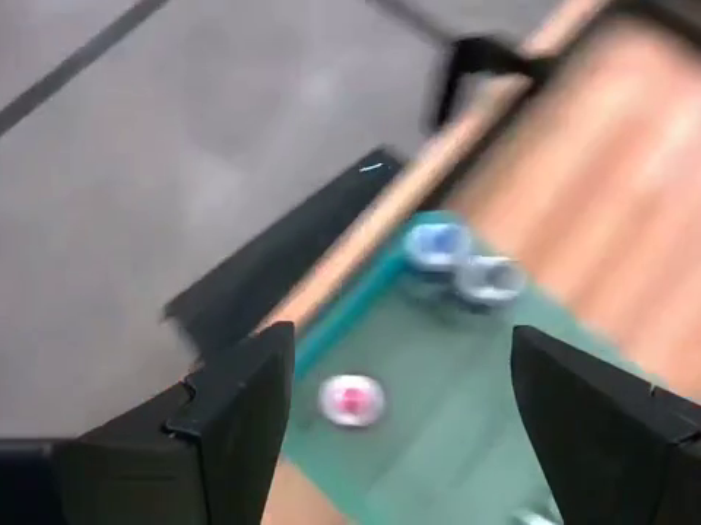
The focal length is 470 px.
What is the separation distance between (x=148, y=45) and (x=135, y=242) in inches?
24.99

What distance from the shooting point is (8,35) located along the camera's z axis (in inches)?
58.57

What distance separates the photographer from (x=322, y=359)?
357mm

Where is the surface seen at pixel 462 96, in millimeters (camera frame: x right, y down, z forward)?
(101, -149, 421)

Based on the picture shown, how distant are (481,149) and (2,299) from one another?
4.376ft

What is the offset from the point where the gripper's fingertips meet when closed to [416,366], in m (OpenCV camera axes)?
(0.036, 0.058, 0.244)

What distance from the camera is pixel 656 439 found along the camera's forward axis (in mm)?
58

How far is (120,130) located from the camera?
1377 mm

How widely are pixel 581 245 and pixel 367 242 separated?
0.17 m

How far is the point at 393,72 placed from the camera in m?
1.41

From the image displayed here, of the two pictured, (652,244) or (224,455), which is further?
(652,244)

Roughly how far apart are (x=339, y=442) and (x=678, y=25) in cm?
50.9

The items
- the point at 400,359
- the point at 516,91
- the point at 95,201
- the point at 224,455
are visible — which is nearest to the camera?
the point at 224,455

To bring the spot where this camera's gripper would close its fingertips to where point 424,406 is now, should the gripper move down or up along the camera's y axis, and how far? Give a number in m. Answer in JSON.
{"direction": "down", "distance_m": 0.086}

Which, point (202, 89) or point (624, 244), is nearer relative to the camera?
point (624, 244)

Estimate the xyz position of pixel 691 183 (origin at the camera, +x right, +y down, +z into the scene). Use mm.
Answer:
(303, -71, 404)

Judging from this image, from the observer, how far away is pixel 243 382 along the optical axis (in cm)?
7.4

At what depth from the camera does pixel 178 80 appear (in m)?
1.42

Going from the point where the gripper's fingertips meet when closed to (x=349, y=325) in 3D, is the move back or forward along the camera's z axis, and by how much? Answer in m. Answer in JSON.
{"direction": "forward", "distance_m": 0.253}

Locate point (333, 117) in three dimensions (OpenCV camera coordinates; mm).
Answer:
(-47, -418, 1366)

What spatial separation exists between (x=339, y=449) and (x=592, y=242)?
25.6cm

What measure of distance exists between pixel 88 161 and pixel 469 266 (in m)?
1.38

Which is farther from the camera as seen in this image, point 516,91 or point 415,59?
point 415,59

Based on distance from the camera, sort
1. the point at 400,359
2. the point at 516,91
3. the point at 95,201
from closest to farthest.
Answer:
the point at 400,359
the point at 516,91
the point at 95,201

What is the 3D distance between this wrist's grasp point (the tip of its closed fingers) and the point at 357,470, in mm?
259

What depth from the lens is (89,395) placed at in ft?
3.84

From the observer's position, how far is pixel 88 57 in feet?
4.80
